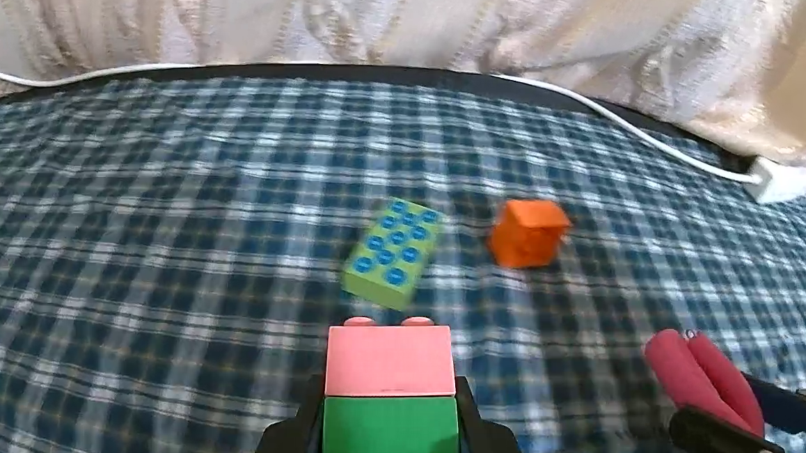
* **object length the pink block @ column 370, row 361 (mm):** 30
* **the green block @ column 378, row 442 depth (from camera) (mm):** 91
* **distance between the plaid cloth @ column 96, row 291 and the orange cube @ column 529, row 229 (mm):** 222
